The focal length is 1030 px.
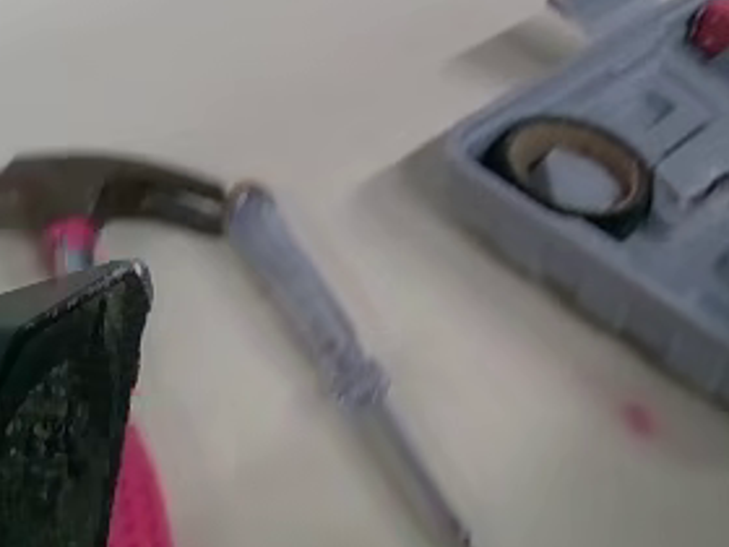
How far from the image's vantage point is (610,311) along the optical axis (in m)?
0.236

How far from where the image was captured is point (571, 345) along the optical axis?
0.767ft

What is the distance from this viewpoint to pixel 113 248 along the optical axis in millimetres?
241

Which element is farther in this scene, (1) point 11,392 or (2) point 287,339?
(2) point 287,339

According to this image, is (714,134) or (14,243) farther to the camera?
(714,134)

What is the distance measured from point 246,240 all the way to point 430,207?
5.0 cm

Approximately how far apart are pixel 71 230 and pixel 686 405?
0.143m

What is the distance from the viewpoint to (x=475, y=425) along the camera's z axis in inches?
8.46

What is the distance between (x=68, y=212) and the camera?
240 millimetres

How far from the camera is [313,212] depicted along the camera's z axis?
258mm

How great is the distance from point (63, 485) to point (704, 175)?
0.218 m

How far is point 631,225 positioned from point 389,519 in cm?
9.9

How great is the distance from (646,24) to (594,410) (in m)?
0.146

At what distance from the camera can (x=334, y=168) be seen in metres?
0.270

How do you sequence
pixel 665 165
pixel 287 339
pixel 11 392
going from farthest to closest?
1. pixel 665 165
2. pixel 287 339
3. pixel 11 392

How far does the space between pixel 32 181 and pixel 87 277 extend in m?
0.157

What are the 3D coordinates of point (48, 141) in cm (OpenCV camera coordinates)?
(-8.2, -3.4, 26.7)

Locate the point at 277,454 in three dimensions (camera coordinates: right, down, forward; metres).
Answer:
(-0.017, 0.035, 0.204)

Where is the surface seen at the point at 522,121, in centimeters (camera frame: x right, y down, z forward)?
(4.3, -4.1, 27.2)

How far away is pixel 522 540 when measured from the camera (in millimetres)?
197

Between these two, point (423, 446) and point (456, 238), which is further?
point (456, 238)

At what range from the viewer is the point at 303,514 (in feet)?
0.642

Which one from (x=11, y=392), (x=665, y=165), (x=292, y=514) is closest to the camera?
(x=11, y=392)
